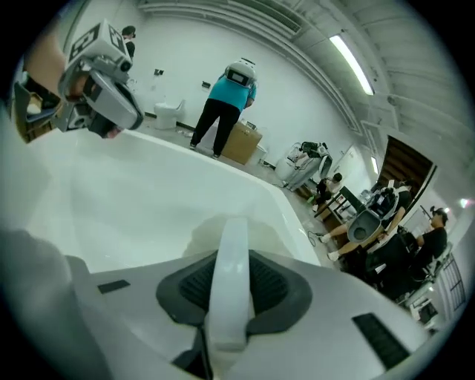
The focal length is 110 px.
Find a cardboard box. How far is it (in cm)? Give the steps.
Position in the image: (241, 143)
Endpoints: (233, 160), (250, 127)
Size in pixels = √((250 - 233)² + (160 - 127)²) = 37 px
Real size ≈ 61.9 cm
Distance = focal length · real size / size in pixels = 110 · 61.9 / 37 = 184.0 cm
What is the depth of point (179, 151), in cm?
23.5
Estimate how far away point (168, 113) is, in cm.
150.1
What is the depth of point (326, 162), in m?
1.687
